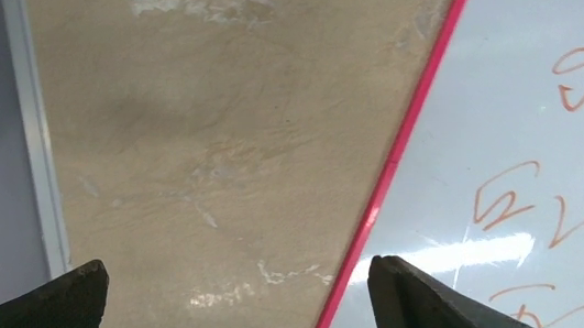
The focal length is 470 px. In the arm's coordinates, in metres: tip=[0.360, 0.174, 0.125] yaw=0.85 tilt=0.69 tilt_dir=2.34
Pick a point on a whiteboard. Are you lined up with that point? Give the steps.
Whiteboard: at (550, 199)
Going straight down, the gripper lands at: (240, 199)
Gap right in the picture ≈ 0.181 m
Gap up in the picture ≈ -0.001 m
Picture right, in the arm's axes = (cos(yaw), sin(yaw)) = (cos(0.85), sin(0.85)) = (0.660, 0.751)
Picture up, in the arm's axes = (-sin(yaw), cos(yaw)) = (-0.751, 0.660)
Move = gap right × picture right + gap up × picture up = 0.181 × (0.660, 0.751) + (-0.001) × (-0.751, 0.660) = (0.120, 0.135) m
New position = tip + move = (0.360, 0.174) + (0.120, 0.135) = (0.480, 0.309) m
Distance to move = √(0.120² + 0.135²) = 0.181 m
Lined up (within 0.02 m)? 0.181 ≥ 0.02, so no
